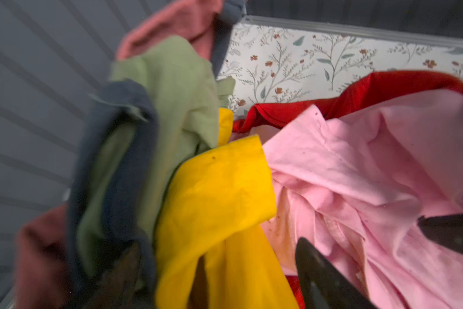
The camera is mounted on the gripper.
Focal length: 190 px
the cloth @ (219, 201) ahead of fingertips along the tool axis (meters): 0.029
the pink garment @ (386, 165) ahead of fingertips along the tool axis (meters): 0.077
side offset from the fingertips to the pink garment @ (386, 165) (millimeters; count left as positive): -153
